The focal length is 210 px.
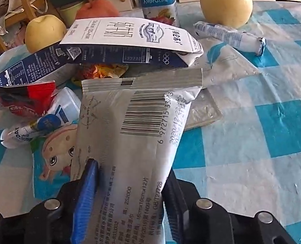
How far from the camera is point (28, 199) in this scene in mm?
161

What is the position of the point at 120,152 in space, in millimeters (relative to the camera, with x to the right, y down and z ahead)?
(-15, 16, 104)

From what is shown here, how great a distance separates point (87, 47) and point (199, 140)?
142mm

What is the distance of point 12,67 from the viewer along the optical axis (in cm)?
20.6

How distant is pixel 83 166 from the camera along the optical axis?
119mm

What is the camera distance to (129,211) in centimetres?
9.6

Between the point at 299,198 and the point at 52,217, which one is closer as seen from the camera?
the point at 52,217

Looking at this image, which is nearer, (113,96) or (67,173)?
(113,96)

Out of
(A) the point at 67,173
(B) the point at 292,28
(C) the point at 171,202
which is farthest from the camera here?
(B) the point at 292,28

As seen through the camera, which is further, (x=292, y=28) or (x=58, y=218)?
(x=292, y=28)

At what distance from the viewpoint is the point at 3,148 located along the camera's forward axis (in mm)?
210

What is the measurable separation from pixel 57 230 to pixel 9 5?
59.18 inches

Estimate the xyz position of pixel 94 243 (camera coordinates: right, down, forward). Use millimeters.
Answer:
(-28, 66, 94)

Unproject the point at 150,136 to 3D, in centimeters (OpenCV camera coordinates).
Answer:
(0.0, 0.7, 10.3)

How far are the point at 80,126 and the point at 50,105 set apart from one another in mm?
68

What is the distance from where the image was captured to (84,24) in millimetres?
201

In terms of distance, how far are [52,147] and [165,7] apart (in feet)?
0.74

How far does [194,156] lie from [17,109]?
181mm

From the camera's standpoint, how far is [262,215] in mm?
70

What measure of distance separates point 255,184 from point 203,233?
0.09m

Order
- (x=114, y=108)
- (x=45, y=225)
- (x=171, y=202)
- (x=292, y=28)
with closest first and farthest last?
(x=45, y=225) < (x=171, y=202) < (x=114, y=108) < (x=292, y=28)

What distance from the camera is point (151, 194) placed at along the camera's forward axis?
0.312ft

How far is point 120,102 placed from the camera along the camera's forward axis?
0.11 m
